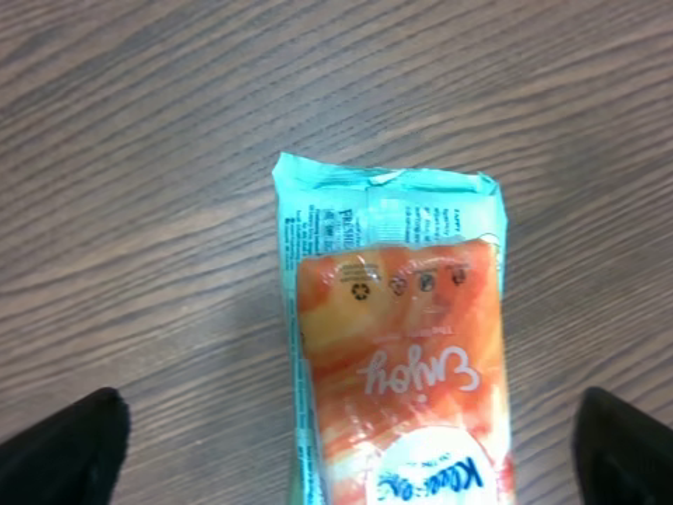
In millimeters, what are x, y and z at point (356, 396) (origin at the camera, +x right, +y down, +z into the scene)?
(5, 36, 115)

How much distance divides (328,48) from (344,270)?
6.97 inches

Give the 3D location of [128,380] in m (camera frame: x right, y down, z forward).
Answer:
(-0.111, 0.068, 0.243)

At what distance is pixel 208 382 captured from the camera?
245mm

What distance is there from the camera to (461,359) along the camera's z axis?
0.373ft

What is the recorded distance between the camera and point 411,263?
118mm

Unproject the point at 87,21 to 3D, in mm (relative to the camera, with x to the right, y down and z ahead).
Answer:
(-134, -125, 246)

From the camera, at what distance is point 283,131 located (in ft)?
0.82

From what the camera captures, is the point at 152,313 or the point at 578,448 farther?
the point at 152,313

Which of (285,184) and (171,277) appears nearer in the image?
(285,184)

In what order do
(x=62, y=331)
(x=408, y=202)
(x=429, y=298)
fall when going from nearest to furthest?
(x=429, y=298), (x=408, y=202), (x=62, y=331)

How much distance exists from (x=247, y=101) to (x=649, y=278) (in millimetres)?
247

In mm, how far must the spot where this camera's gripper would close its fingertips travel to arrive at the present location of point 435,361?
31

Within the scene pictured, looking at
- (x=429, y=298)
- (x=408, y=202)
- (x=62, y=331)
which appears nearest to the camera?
(x=429, y=298)

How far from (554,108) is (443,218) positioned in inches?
6.37

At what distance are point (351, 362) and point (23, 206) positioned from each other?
0.22 m

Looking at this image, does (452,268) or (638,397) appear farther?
(638,397)

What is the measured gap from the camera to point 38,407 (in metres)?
0.24

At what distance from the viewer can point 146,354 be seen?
0.24 meters

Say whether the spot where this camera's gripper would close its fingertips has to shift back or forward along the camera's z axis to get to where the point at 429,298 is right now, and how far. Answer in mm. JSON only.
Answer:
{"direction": "forward", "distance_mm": 20}

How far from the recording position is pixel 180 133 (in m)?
0.25

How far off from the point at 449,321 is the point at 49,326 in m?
0.22

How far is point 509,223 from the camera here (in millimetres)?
253

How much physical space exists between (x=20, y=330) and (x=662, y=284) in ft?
1.17

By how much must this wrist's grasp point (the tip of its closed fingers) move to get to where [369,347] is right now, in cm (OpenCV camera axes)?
(0.8, -1.0, 2.0)

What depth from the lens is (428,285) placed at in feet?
0.38

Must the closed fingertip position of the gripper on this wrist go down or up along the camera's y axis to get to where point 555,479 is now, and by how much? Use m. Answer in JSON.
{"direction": "down", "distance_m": 0.093}
